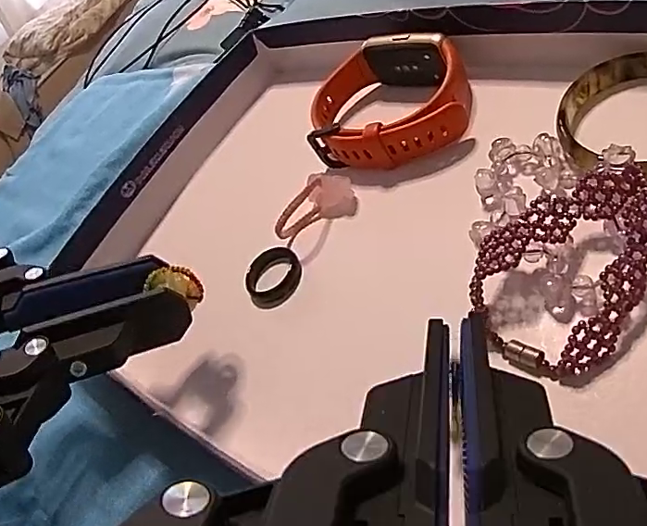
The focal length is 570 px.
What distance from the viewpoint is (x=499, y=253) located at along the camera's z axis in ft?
0.491

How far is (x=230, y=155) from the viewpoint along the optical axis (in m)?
0.283

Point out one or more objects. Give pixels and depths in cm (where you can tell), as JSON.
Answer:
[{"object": "orange smartwatch", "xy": [394, 102], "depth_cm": 24.1}, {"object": "purple beaded bracelet", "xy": [575, 257]}, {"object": "black ring", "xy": [269, 275]}, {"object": "pink flower hair tie", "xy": [315, 203]}]

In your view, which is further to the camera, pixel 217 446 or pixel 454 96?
pixel 454 96

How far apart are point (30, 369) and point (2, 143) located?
2.103m

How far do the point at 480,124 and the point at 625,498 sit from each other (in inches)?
6.49

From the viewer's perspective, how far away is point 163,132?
10.89 inches

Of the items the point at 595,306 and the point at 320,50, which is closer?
the point at 595,306

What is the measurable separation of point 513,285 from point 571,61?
0.097m

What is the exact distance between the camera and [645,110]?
0.166 meters

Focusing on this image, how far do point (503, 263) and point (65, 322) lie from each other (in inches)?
5.00

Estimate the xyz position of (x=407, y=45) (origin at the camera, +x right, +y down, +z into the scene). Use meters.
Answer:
(0.033, -0.089, 0.221)

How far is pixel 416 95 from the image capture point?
0.235 meters

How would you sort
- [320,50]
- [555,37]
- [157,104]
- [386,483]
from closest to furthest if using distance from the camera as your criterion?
1. [386,483]
2. [555,37]
3. [320,50]
4. [157,104]

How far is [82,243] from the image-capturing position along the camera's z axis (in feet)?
0.835

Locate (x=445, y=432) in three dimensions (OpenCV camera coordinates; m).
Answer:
(0.019, 0.028, 0.088)

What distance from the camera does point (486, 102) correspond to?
21.0cm

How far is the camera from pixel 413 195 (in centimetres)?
20.1
